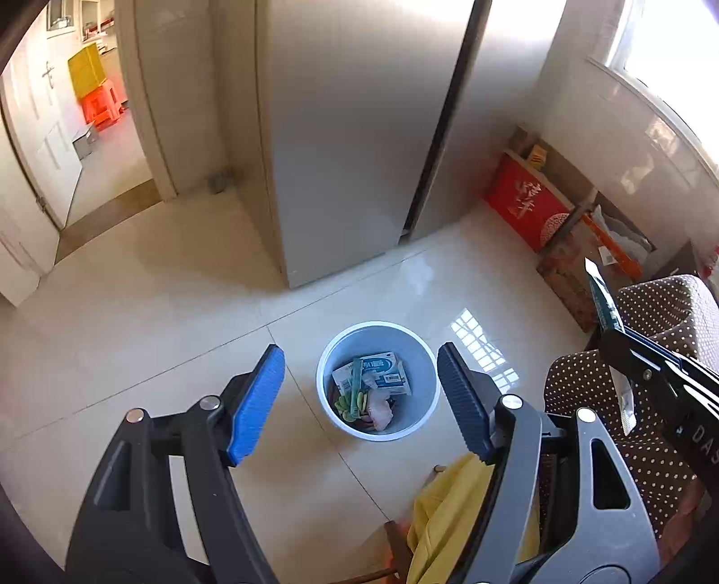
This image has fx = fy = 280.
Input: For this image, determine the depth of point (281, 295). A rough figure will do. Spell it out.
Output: Eighty-seven centimetres
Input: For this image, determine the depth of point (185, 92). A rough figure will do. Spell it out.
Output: Seventy-three centimetres
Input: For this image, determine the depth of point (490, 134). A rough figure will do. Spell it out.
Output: Seventy-seven centimetres
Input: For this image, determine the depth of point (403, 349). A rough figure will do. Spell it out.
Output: Sixty-two centimetres
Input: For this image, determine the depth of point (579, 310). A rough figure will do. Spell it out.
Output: Ninety-six centimetres
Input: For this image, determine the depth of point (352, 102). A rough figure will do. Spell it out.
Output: Forty-five centimetres
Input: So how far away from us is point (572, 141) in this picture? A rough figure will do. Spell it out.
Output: Ninety-one centimetres
